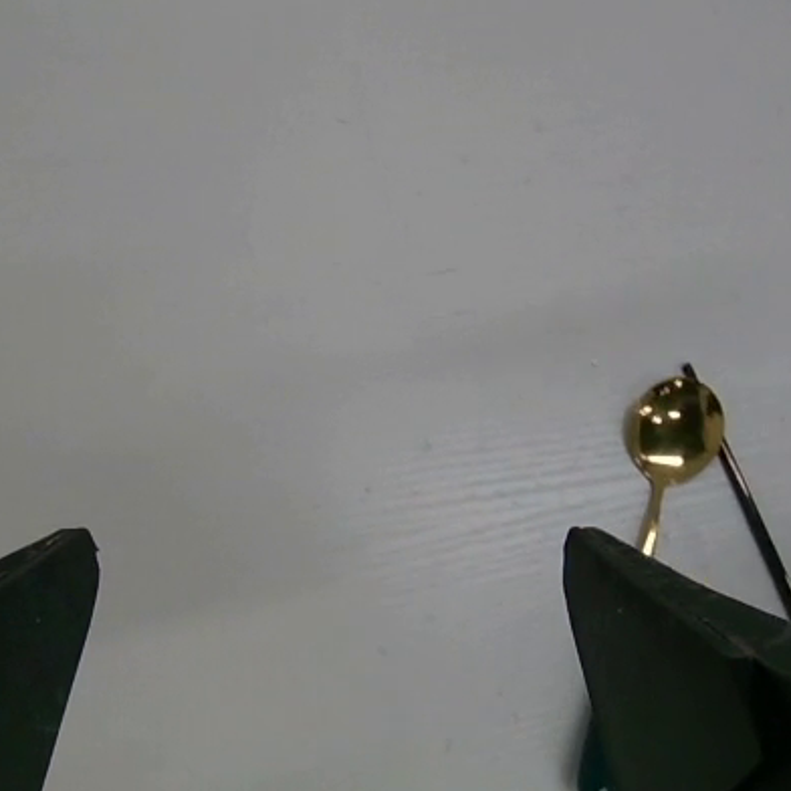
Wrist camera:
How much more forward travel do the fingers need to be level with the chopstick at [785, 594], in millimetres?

85 millimetres

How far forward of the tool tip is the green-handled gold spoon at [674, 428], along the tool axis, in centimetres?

14.8 centimetres

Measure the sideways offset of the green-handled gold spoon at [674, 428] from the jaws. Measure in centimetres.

14.8 centimetres right

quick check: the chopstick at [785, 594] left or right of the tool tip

right

